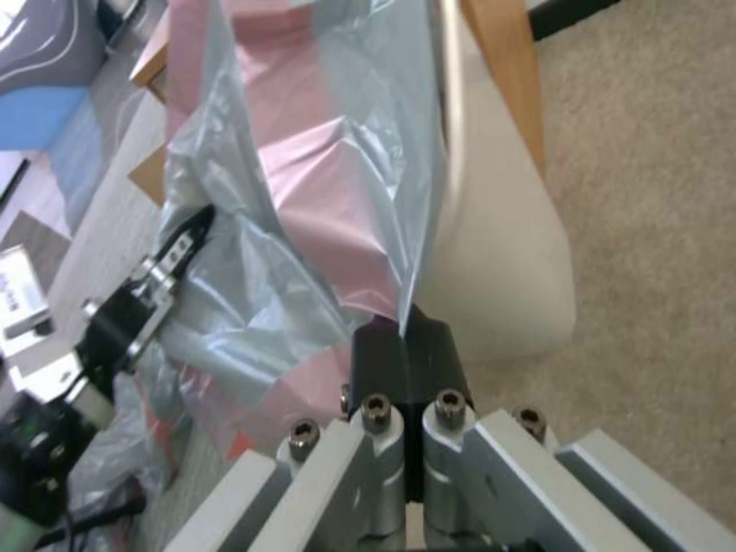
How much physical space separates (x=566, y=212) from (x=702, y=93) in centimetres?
21.9

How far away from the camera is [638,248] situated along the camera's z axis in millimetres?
505

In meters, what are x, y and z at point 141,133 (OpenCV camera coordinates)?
(-1.238, -0.592, 2.016)

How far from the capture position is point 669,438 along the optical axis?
41.3cm

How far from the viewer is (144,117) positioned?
210.4 cm

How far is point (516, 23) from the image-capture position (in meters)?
0.574

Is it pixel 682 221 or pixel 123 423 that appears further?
pixel 123 423

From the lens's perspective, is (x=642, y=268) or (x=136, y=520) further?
(x=136, y=520)

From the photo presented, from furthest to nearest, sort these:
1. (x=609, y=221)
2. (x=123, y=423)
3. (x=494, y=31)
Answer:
(x=123, y=423), (x=609, y=221), (x=494, y=31)

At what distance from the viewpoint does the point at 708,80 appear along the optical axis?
1.758 feet

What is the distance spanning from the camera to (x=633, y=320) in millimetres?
478

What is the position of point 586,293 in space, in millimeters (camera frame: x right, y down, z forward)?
(306, 15, 521)

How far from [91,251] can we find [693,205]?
2160 mm

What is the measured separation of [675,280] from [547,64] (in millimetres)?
397

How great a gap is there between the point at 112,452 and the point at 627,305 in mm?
926

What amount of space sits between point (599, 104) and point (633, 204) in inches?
6.38

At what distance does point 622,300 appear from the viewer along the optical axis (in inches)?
19.41

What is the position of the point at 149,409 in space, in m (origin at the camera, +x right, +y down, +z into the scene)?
(-0.443, 0.199, 0.751)

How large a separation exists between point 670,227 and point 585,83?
10.04 inches

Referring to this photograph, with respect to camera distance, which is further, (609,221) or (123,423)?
(123,423)

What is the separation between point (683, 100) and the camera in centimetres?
54.6

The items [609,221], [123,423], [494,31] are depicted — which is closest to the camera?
[494,31]

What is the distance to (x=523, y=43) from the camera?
1.987 feet
